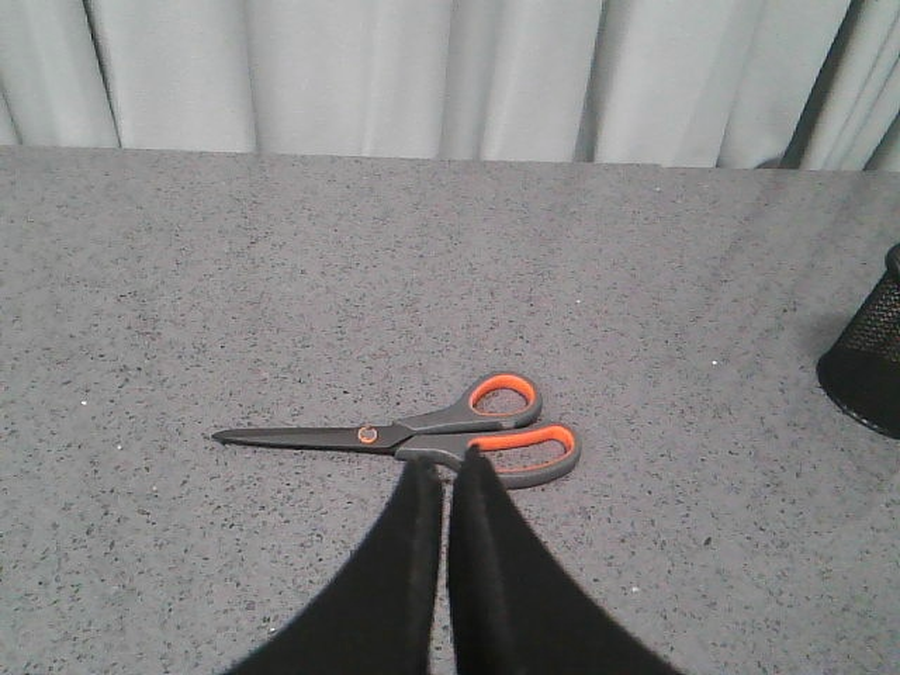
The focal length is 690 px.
**Question:** Tell me how much farther the gripper must advance to line up with the scissors.
**Answer:** 0.238 meters

